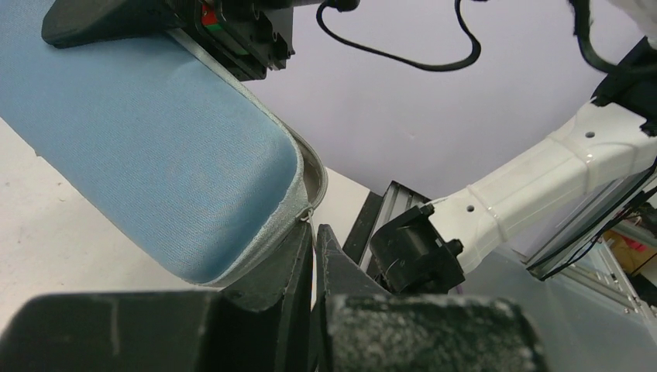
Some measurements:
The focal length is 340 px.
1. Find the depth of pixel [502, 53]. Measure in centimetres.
48.9 cm
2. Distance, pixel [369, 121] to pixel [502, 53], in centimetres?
23.0 cm
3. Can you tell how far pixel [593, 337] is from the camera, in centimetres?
52.0 cm
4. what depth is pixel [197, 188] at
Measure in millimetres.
115 mm
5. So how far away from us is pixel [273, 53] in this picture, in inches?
6.8 in
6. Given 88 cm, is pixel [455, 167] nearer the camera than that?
yes
